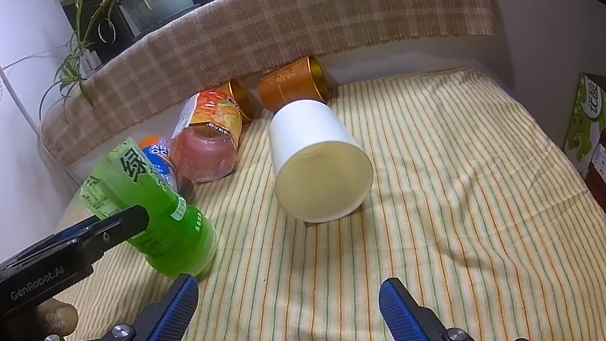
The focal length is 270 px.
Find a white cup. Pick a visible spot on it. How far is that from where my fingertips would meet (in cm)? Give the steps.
Where the fingertips would meet: at (287, 277), depth ≈ 12.9 cm
White cup: at (323, 173), depth ≈ 18.7 cm
Forward = object depth - fingertip depth = 18.7 - 12.9 = 5.8 cm
Right of the fingertips ≈ 2.6 cm
Down from the fingertips ≈ -5.8 cm
Distance = √(forward² + right² + down²) = √(5.8² + 2.6² + (-5.8)²) = 8.6 cm
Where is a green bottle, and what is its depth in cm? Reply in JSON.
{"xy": [178, 240], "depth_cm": 18.9}
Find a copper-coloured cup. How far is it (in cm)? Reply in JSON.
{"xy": [299, 81], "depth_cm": 32.7}
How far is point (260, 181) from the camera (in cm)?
28.6
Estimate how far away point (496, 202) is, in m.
0.17
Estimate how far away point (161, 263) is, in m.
0.19
